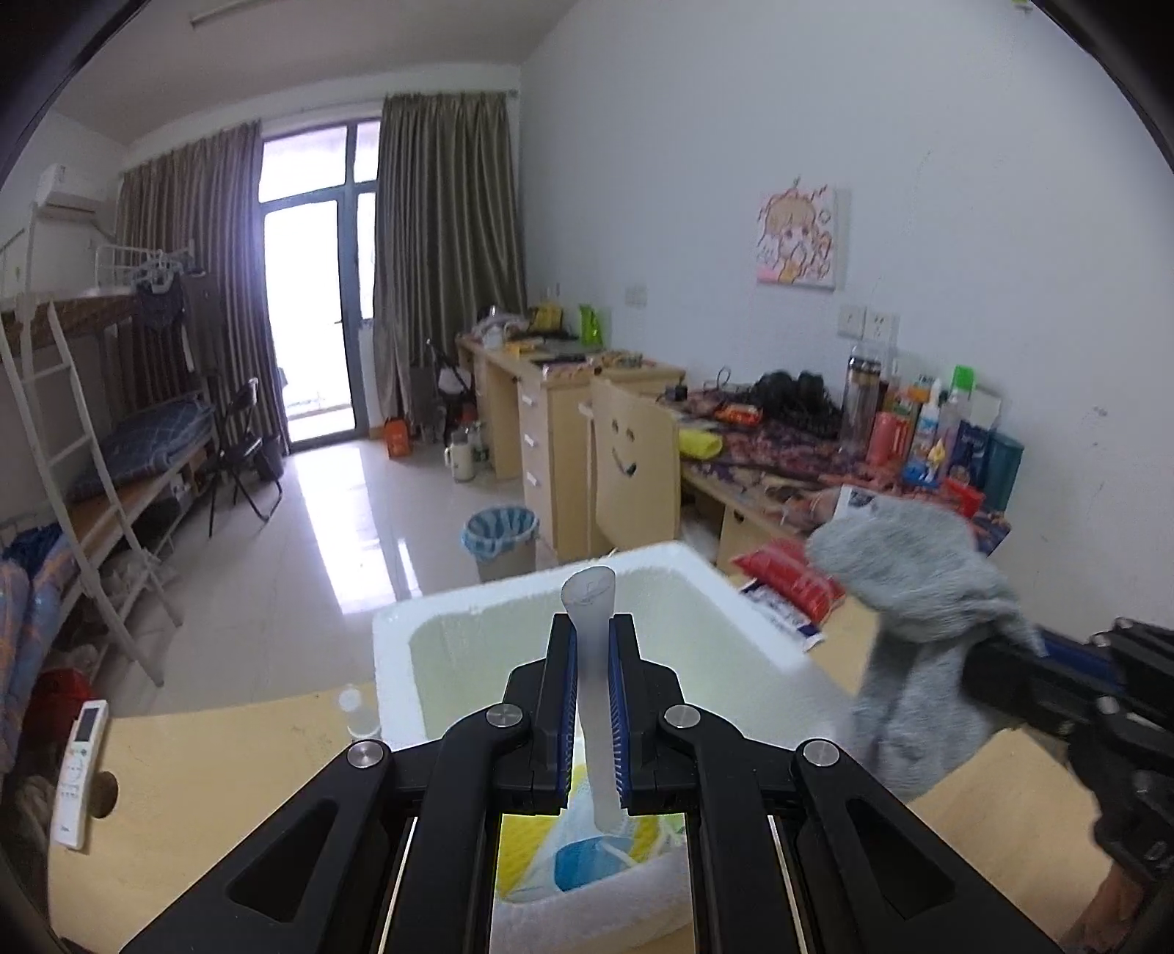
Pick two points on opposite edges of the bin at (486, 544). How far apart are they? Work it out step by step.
Actual size ≈ 24.7 cm
Opposite edges: (466, 549), (537, 535)
Size in pixels = √((537 - 466)² + (549 - 535)²) = 72 px
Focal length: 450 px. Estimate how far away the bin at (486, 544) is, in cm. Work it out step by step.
Depth = focal length · actual size / size in pixels = 450 · 24.7 / 72 = 154.4 cm
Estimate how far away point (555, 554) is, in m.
1.76
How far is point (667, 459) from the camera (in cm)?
78.4
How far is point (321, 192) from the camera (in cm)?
227.8
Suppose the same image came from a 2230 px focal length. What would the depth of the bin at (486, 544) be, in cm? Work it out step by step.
Depth = focal length · actual size / size in pixels = 2230 · 24.7 / 72 = 765.0 cm
